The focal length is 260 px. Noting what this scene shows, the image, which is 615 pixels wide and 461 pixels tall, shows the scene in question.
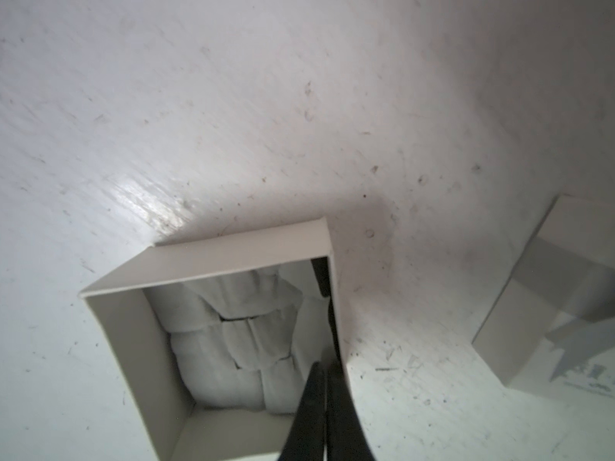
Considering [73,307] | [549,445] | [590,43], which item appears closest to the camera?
[590,43]

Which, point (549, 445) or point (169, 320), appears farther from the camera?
point (549, 445)

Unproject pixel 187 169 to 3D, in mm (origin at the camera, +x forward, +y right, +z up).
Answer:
(97, -43, 21)

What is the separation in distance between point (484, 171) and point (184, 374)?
0.149 metres

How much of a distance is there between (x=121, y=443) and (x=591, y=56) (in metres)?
0.256

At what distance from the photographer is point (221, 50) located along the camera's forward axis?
0.283ft

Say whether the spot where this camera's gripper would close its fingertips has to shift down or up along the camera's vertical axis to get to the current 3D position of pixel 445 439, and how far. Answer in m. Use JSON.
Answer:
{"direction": "down", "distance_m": 0.059}

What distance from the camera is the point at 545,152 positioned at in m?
0.095

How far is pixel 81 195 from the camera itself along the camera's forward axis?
101 mm

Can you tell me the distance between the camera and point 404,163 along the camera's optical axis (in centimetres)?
9.7

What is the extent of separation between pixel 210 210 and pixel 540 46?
0.132 metres

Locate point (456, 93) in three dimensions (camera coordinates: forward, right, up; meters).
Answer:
(0.090, 0.054, 0.046)

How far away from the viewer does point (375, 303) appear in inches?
4.55

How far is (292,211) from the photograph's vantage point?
10.2cm

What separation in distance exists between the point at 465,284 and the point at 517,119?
6.6 cm

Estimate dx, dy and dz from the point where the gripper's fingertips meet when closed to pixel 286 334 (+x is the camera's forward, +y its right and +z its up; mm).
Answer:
(16, -16, 9)

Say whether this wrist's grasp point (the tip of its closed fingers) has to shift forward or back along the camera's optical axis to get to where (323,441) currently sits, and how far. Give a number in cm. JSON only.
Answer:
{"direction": "back", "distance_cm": 3.1}

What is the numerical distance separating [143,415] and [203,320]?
0.034m

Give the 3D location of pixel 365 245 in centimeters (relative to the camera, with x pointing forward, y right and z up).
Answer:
(10.7, 2.5, -0.6)

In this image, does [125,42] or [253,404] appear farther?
[253,404]

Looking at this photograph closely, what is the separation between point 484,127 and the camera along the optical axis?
93 mm

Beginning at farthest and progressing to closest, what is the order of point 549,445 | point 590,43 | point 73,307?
point 549,445, point 73,307, point 590,43

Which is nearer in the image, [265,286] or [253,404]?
[265,286]

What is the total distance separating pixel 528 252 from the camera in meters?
0.104

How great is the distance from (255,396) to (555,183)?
0.512ft

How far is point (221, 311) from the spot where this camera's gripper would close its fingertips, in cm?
4.7

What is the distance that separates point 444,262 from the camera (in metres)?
0.109
